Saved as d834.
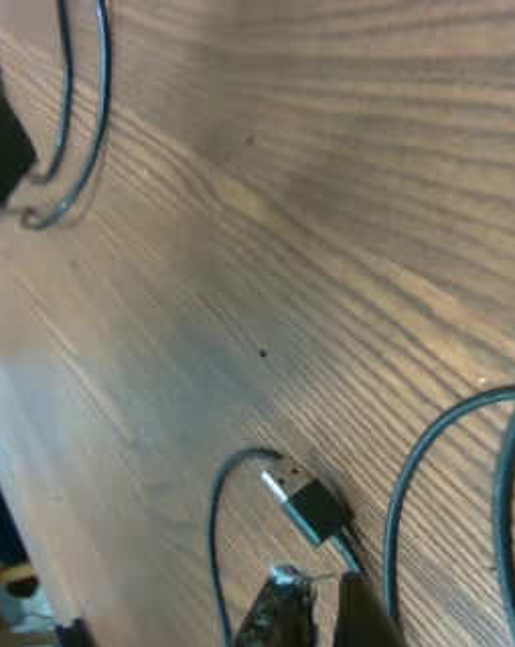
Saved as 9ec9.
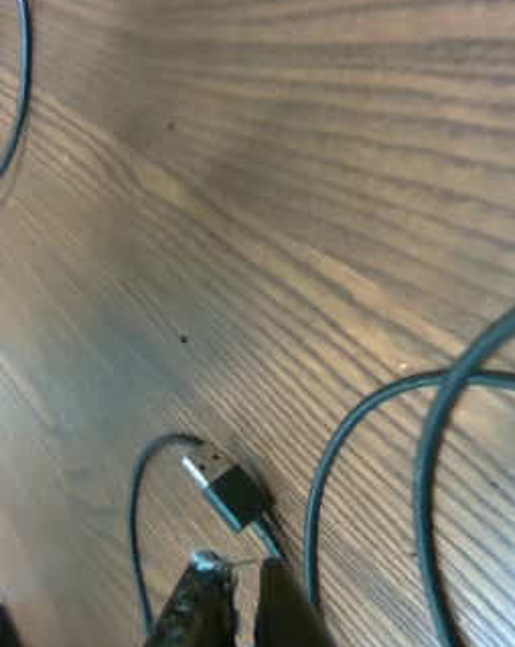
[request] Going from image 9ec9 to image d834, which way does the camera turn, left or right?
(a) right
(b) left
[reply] b
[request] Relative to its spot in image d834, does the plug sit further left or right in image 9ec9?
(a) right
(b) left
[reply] b
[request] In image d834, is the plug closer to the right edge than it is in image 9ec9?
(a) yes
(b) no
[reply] a
